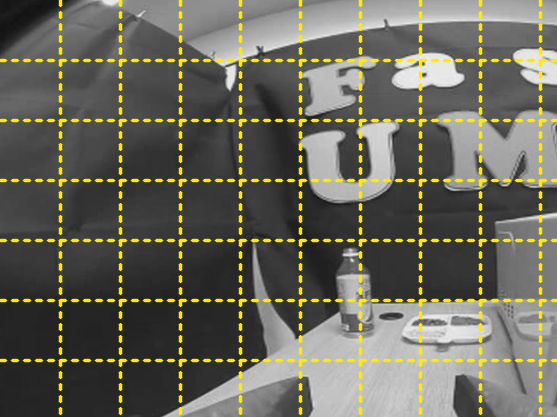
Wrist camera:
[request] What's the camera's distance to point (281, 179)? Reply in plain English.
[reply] I'd say 1140 millimeters.
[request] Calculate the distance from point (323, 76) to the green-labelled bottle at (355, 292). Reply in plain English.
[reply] 908 millimeters or so.
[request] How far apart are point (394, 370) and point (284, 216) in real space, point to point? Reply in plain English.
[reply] Roughly 791 millimeters.
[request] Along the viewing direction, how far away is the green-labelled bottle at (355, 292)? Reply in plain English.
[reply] It's roughly 535 millimeters from the lens.
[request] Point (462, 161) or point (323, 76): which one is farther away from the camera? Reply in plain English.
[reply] Probably point (323, 76).
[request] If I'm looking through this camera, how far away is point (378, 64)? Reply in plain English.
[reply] Depth: 999 millimeters.
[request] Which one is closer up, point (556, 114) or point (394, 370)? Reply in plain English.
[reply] That's point (394, 370).
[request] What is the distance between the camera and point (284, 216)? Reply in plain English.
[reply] Somewhere near 1122 millimeters.
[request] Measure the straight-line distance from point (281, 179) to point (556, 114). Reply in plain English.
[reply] 935 millimeters
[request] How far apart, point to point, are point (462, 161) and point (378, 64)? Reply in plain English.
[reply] roughly 501 millimeters
